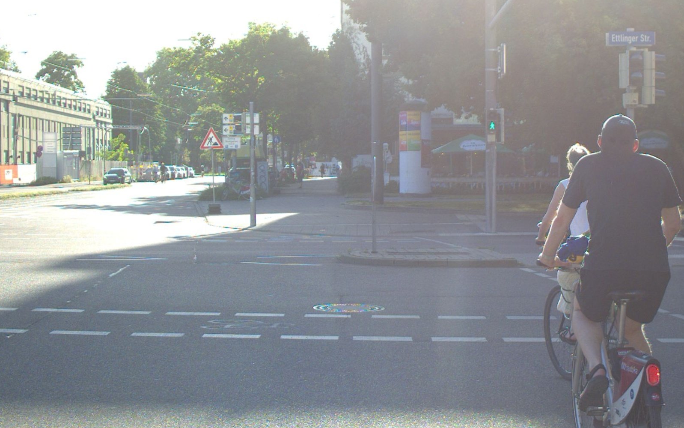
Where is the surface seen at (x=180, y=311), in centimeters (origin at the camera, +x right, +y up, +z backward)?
(-167, -100, -1525)

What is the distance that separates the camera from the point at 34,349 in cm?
1210

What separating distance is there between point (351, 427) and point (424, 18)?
35.6m

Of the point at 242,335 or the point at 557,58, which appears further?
the point at 557,58

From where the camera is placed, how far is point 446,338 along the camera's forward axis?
13.4 m

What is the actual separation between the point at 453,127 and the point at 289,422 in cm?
6915

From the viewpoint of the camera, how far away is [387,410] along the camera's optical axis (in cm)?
955

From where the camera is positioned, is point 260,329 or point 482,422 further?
point 260,329

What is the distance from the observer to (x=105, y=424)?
29.2ft

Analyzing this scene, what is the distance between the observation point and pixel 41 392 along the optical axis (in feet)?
32.7

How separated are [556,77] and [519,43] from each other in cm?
469

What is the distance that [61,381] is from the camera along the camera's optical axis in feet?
34.5

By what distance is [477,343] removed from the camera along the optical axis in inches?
514

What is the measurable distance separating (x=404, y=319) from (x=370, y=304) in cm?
158

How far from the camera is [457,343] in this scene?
42.7 feet

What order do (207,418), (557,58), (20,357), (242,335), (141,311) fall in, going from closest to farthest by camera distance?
1. (207,418)
2. (20,357)
3. (242,335)
4. (141,311)
5. (557,58)

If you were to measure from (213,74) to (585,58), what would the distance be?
3758cm

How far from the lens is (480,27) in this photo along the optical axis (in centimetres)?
4250

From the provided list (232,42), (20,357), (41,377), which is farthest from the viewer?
(232,42)

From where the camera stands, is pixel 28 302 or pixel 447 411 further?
pixel 28 302

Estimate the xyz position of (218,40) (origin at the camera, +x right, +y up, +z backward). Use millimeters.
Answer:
(-6366, 8872, -75721)

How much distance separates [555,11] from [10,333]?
30455 mm

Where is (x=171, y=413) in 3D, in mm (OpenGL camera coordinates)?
(-1070, -1248, -9253)
